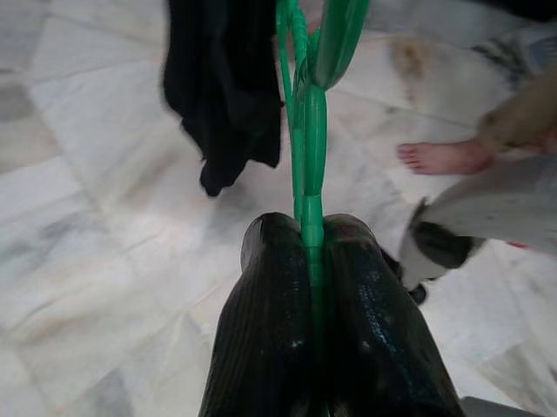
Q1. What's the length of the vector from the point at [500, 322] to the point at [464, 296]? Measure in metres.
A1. 0.106

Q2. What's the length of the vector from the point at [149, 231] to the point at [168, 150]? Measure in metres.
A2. 0.211

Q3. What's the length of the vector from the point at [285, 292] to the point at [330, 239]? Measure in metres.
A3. 0.017

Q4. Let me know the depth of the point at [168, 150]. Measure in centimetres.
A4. 88.9

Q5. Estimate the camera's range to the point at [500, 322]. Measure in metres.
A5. 0.865

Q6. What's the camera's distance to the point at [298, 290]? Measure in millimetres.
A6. 65

